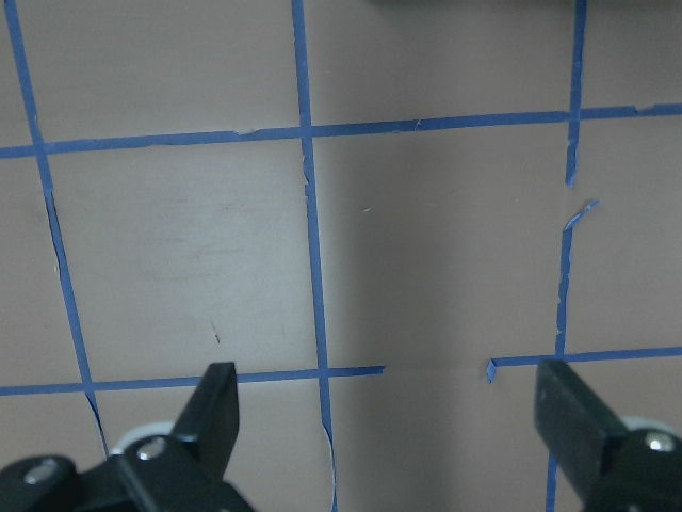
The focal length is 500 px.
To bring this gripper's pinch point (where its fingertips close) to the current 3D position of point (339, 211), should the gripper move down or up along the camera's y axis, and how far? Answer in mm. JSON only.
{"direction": "up", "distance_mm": 77}

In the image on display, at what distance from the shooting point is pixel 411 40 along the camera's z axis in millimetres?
423

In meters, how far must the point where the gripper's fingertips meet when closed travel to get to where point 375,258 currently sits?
0.314

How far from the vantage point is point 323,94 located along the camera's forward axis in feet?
1.419

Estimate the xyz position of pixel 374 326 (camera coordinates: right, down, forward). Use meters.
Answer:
(0.024, 0.072, 0.489)

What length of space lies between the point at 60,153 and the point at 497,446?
513mm

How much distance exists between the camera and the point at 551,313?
48.7 cm

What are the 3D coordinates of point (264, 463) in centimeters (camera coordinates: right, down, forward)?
(-9.0, 22.2, 52.7)

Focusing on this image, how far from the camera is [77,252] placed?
465 millimetres

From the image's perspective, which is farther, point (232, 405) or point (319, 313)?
point (319, 313)

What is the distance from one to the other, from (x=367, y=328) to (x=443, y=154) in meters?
0.181

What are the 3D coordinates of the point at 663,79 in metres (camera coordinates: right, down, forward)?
(0.274, -0.152, 0.433)

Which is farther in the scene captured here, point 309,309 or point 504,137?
point 309,309

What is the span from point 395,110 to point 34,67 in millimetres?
312

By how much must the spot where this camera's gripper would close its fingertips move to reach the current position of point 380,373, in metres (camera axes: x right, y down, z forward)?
(0.020, 0.082, 0.343)

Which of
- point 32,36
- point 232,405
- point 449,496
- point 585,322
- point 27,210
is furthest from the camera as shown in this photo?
point 449,496

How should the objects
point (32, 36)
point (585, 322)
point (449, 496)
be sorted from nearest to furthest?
point (32, 36) → point (585, 322) → point (449, 496)

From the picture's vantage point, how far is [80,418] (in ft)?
1.676

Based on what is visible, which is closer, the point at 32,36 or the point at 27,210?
the point at 32,36

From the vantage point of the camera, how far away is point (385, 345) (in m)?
0.494

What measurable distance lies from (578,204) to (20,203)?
1.677 ft

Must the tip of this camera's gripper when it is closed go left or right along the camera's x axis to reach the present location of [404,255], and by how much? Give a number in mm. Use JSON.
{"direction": "right", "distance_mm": 40}

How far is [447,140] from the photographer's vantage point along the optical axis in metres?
0.444

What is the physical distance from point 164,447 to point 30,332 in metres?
0.475

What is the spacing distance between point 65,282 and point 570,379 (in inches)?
18.71

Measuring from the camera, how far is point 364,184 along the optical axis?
45.3 cm

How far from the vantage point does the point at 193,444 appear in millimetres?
108
